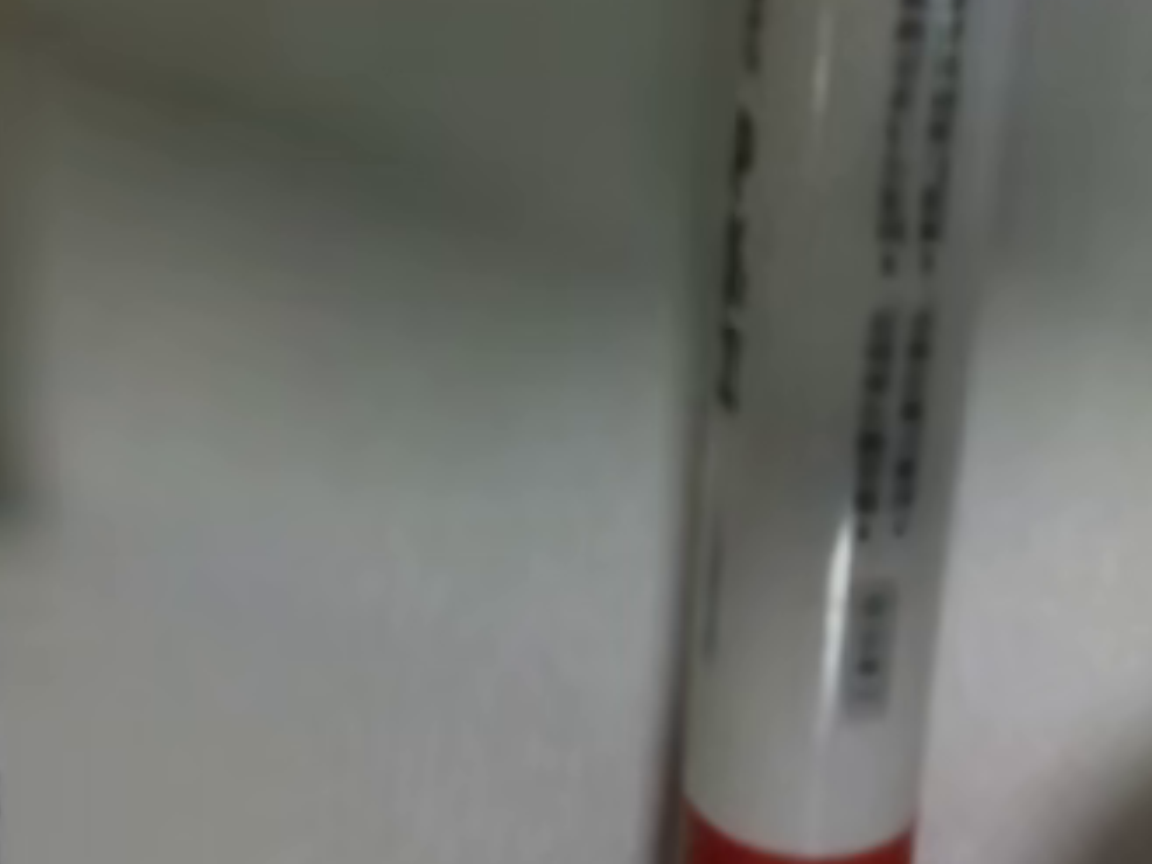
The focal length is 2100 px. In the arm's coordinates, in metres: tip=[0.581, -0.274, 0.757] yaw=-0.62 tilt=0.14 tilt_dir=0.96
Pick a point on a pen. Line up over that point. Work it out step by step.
Pen: pixel (859, 257)
Where the gripper would land: (806, 682)
Error right in the image: about 0.003 m
Error up in the image: about 0.028 m
Image right, in the arm's axes = (cos(yaw), sin(yaw)) = (cos(-0.62), sin(-0.62)) = (0.814, -0.581)
Image up, in the arm's axes = (-sin(yaw), cos(yaw)) = (0.581, 0.814)
Move = error right * image right + error up * image up = 0.003 * (0.814, -0.581) + 0.028 * (0.581, 0.814) = (0.019, 0.021) m
New position = tip + move = (0.581, -0.274) + (0.019, 0.021) = (0.600, -0.253) m
Length of the move = sqrt(0.019^2 + 0.021^2) = 0.028 m
Lined up to begin with (within 0.02 m)? 0.028 >= 0.02, so no
